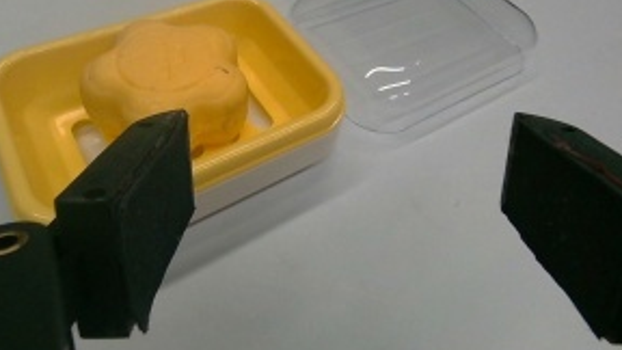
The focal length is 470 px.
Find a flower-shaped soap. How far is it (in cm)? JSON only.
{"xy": [167, 70], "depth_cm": 17.9}
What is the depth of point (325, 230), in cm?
19.4
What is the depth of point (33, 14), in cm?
25.9
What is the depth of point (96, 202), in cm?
6.5
